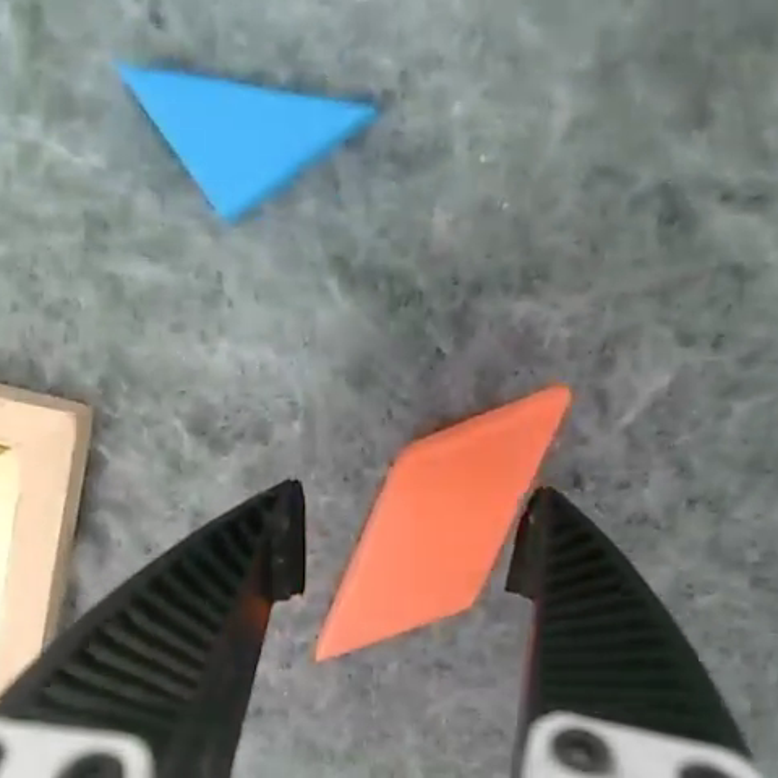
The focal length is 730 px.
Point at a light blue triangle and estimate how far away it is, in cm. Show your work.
Position in the image: (240, 127)
Edge pixels: (226, 219), (248, 85)
Apparent span = sqrt((248 - 226)^2 + (219 - 85)^2) = 136 px
Real span ≈ 2.4 cm
Depth = focal length * real span / apparent span = 730 * 2.4 / 136 = 12.9 cm
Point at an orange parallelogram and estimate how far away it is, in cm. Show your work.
Position in the image: (444, 512)
Edge pixels: (379, 494), (499, 551)
Apparent span = sqrt((499 - 379)^2 + (551 - 494)^2) = 133 px
Real span ≈ 2.7 cm
Depth = focal length * real span / apparent span = 730 * 2.7 / 133 = 14.8 cm
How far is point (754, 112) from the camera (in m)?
0.138
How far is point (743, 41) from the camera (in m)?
0.136
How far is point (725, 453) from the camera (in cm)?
15.0
